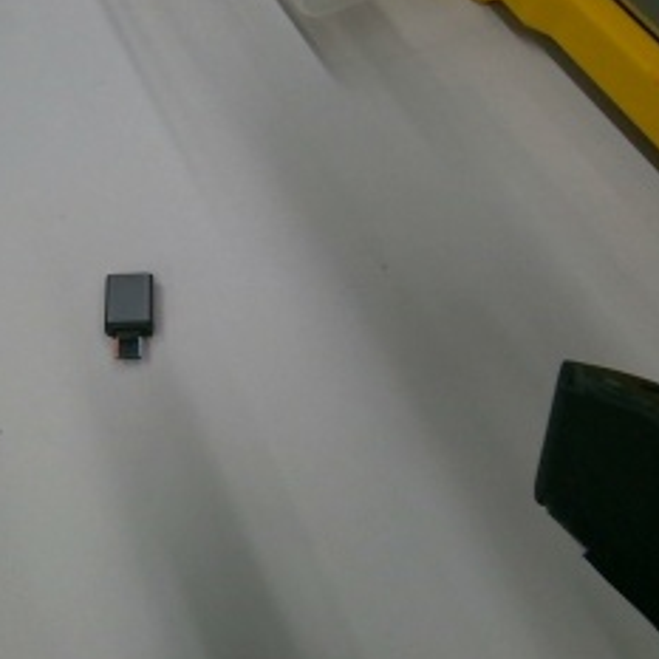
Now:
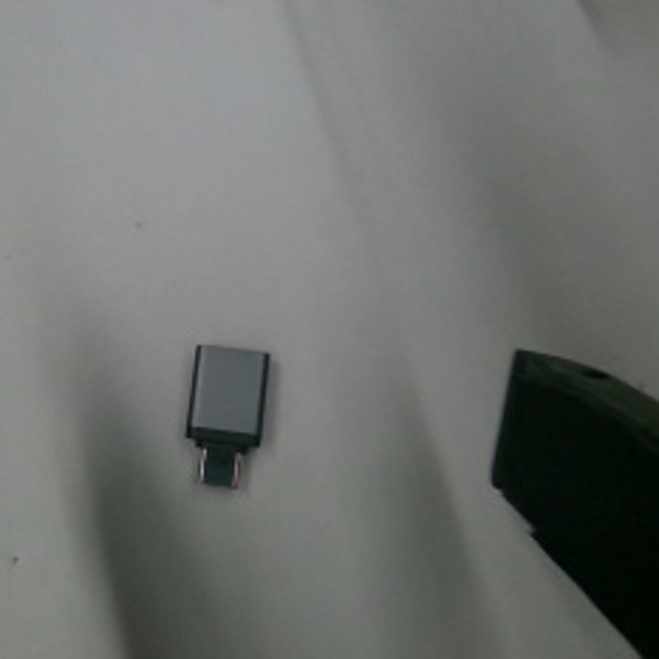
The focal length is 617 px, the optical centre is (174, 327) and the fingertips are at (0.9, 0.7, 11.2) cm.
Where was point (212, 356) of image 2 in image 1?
[117, 281]
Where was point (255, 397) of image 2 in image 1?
[146, 300]
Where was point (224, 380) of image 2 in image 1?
[126, 293]
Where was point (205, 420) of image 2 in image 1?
[115, 318]
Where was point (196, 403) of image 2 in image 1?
[109, 309]
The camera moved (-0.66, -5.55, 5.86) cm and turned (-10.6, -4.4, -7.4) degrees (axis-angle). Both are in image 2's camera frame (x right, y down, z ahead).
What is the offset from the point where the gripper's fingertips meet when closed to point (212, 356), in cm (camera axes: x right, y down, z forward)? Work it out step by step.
Match in image 1: (117, 281)
Lens distortion: small
Corrected for the turn = (117, 281) rotated by (10.6, 4.4, 7.4) degrees = (178, 160)
Disparity in y = 160 - 356 = -196 px
Pixels from centre = 160 - 327 = -167 px
Depth = (focal length * move down - pixels from centre * move ahead) / disparity = (617 * (-5.55) - (-167) * 5.86) / (-196) = (-3424.35 - (-978.62)) / (-196) = -2445.73 / (-196) = 12.5 cm
Right of the camera = (x - centre x) * depth / focal length = (212 - 174) * 12.5 / 617 = 0.8 cm
Down from the camera = (y - centre y) * depth / focal length = (356 - 327) * 12.5 / 617 = 0.6 cm
Offset = (right, down, depth) - fingertips = (0.8, 0.6, 12.5) - (0.9, 0.7, 11.2) = (-0.1, -0.1, 1.3) cm
Between the fingers? maybe
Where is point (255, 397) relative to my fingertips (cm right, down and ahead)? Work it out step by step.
Match in image 1: (146, 300)
Lens distortion: small
Corrected for the turn = (146, 300) rotated by (10.6, 4.4, 7.4) degrees = (205, 183)
Disparity in y = 183 - 397 = -214 px
Pixels from centre = 183 - 327 = -144 px
Depth = (focal length * move down - pixels from centre * move ahead) / disparity = (617 * (-5.55) - (-144) * 5.86) / (-214) = (-3424.35 - (-843.84)) / (-214) = -2580.51 / (-214) = 12.1 cm
Right of the camera = (x - centre x) * depth / focal length = (255 - 174) * 12.1 / 617 = 1.6 cm
Down from the camera = (y - centre y) * depth / focal length = (397 - 327) * 12.1 / 617 = 1.4 cm
Offset = (right, down, depth) - fingertips = (1.6, 1.4, 12.1) - (0.9, 0.7, 11.2) = (0.7, 0.7, 0.9) cm
Between the fingers? maybe
